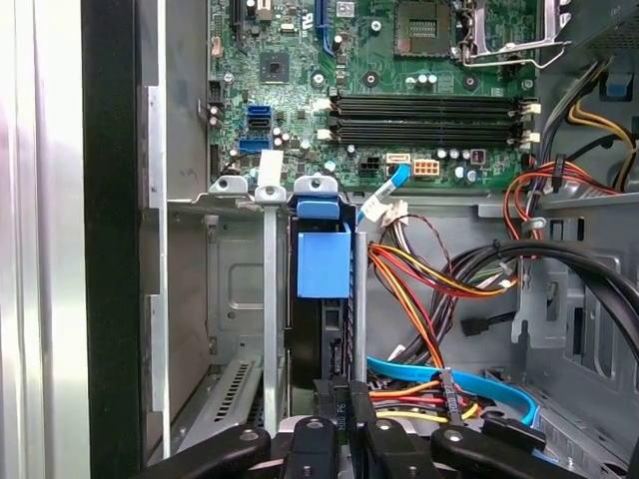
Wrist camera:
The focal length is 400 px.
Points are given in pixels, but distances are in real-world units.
the spot at pixel (327, 441) / the spot at pixel (565, 34) distance - 31.3 cm.
depth excess of the spot at pixel (81, 439) over the spot at pixel (190, 419) - 10.7 cm.
depth to the spot at pixel (209, 275) - 31.3 cm.
the spot at pixel (327, 441) observed depth - 10.2 cm.
